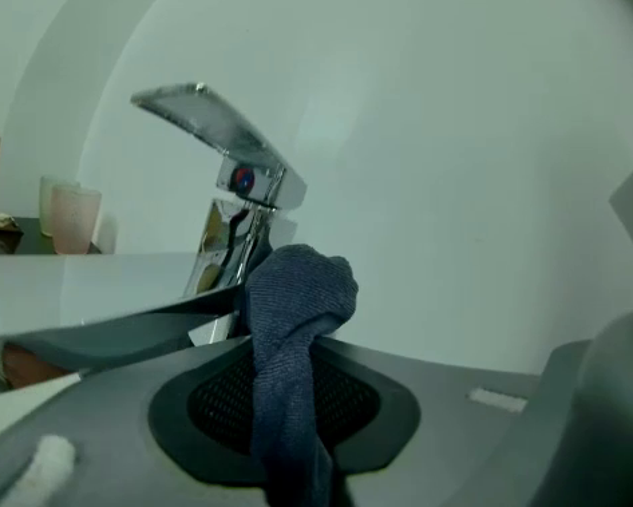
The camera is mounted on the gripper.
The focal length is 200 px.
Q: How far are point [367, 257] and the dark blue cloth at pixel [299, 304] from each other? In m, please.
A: 0.093m
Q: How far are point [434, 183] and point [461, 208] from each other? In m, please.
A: 0.030m
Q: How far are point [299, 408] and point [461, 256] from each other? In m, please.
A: 0.160m
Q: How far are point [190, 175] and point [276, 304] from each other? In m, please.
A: 0.189m
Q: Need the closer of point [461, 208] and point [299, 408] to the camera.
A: point [299, 408]
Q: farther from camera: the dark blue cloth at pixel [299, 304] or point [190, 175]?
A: point [190, 175]
